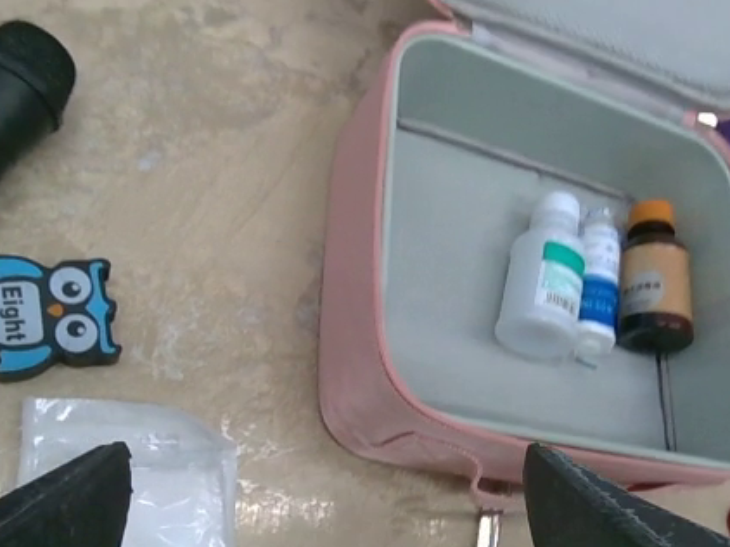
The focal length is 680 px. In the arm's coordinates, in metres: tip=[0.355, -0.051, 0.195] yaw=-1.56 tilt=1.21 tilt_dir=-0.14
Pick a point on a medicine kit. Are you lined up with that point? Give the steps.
Medicine kit: pixel (571, 66)
Going straight down, the gripper lands at: (192, 520)
Gap right in the picture ≈ 0.186 m
Gap up in the picture ≈ 0.258 m
Picture right, in the arm's axes = (cos(yaw), sin(yaw)) = (cos(-1.56), sin(-1.56)) = (0.011, -1.000)
Picture up, in the arm's axes = (-sin(yaw), cos(yaw)) = (1.000, 0.011)
Move = gap right × picture right + gap up × picture up = 0.186 × (0.011, -1.000) + 0.258 × (1.000, 0.011) = (0.260, -0.183) m
Goal = tip + move = (0.355, -0.051) + (0.260, -0.183) = (0.615, -0.234) m
Length of the move = √(0.260² + (-0.183)²) = 0.318 m
Lined up (within 0.02 m)? 0.318 ≥ 0.02, so no
